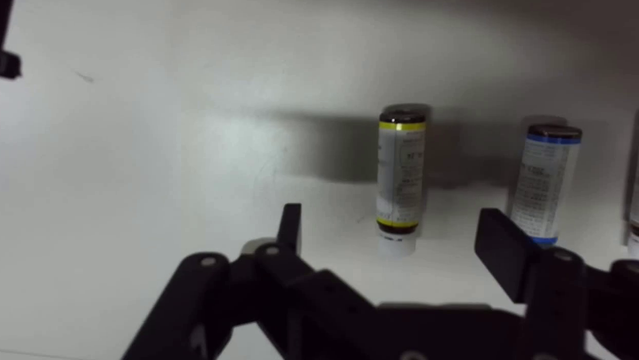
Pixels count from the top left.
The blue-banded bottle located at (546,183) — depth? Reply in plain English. Estimated at 19.0cm.
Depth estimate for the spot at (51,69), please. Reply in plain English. Roughly 21.5cm.
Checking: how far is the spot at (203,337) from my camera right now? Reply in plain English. About 8.9cm.
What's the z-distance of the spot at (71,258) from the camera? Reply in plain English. 25.4cm or so.
